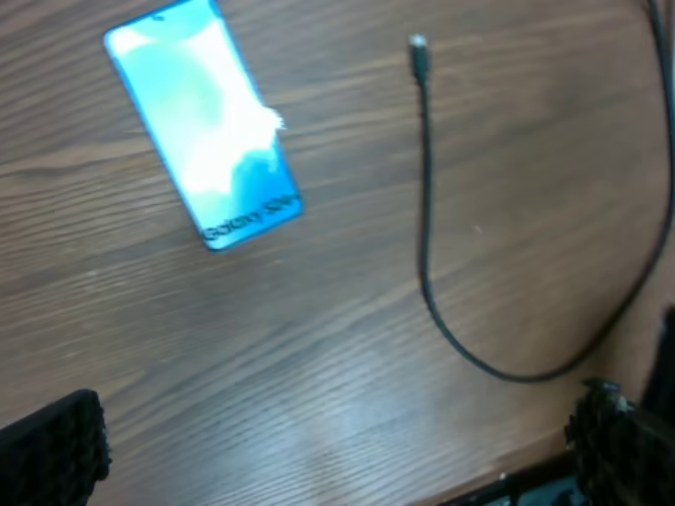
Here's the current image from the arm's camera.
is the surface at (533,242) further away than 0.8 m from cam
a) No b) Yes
a
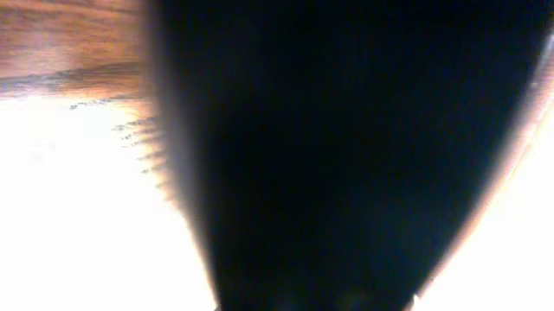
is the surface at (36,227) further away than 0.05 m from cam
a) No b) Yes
b
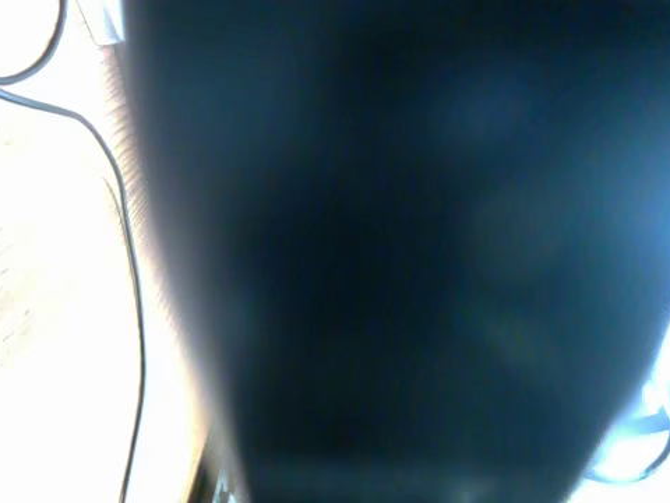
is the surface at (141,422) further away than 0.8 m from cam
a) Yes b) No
b
